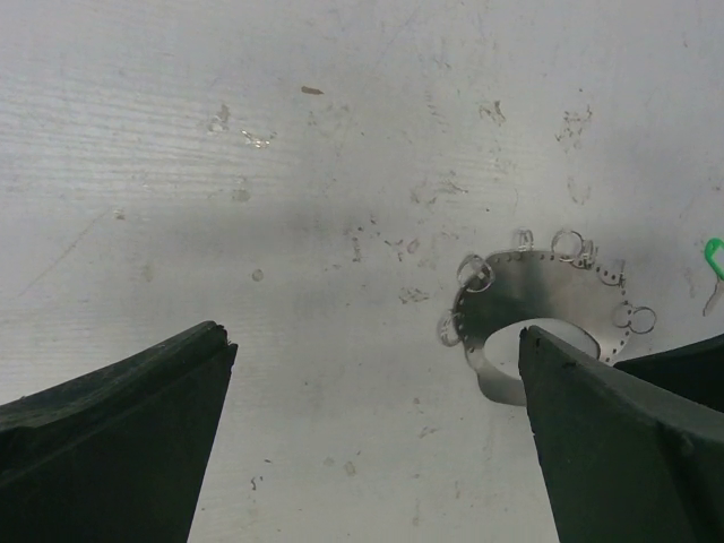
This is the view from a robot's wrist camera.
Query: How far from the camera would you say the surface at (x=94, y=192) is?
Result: Around 25.5 cm.
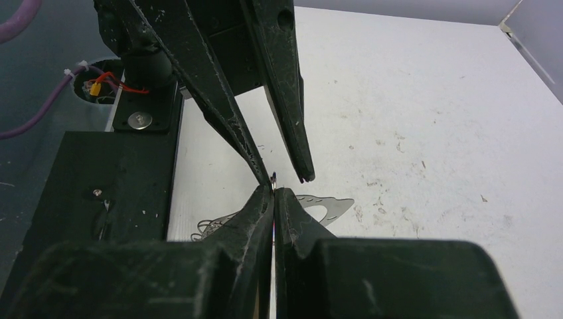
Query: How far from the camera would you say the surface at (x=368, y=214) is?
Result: Around 36.1 cm.
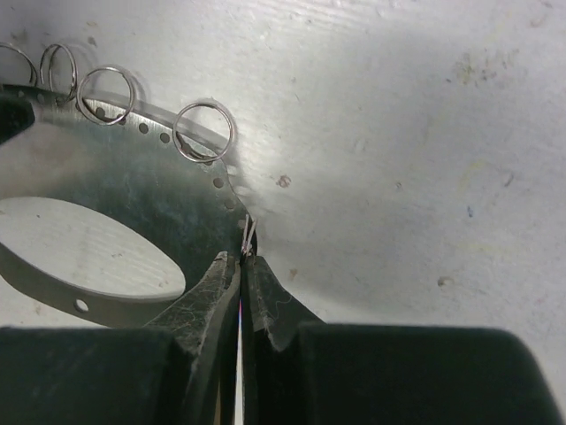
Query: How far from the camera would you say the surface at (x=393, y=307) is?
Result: Around 17.1 cm.
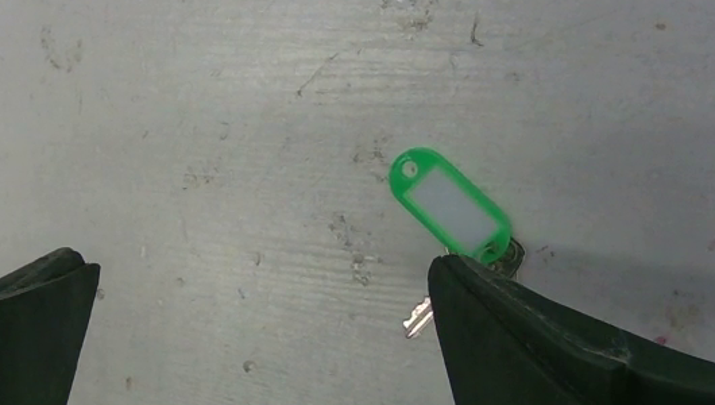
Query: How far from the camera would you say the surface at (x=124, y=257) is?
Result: Around 25.0 cm.
